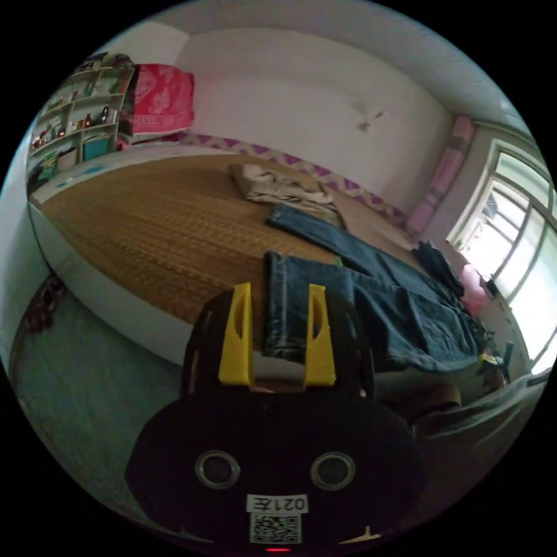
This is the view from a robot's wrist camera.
Q1. Do you see a khaki garment anywhere? Return a boolean.
A1. true

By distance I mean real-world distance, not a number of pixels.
Q2. distance point (346,165) and point (387,216)
Roughly is fine.
A2. 40 inches

